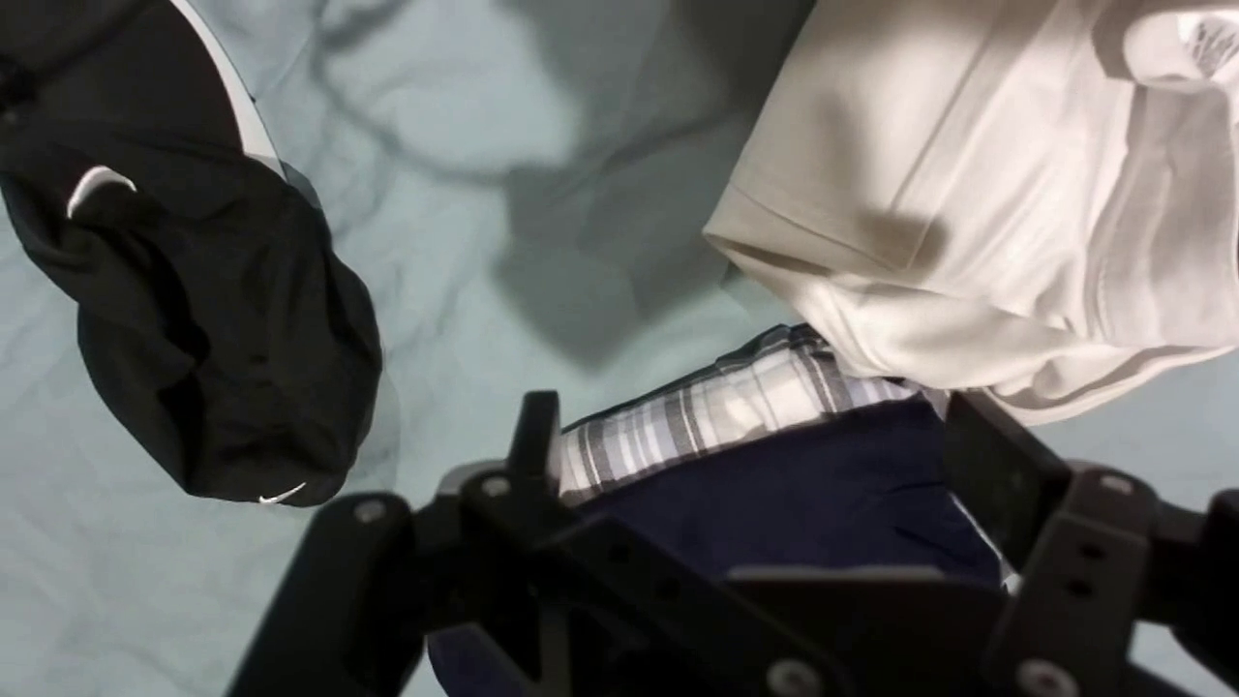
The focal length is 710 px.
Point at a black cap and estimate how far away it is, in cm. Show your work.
Position in the image: (223, 330)
Edges: (74, 299), (300, 175)
Apparent size = sqrt((300 - 74)^2 + (299 - 175)^2) = 258 px
Actual size: about 11.8 cm
Depth = focal length * actual size / apparent size = 710 * 11.8 / 258 = 32.5 cm
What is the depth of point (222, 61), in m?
0.320
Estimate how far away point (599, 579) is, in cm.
8.7
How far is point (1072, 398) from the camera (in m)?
0.268
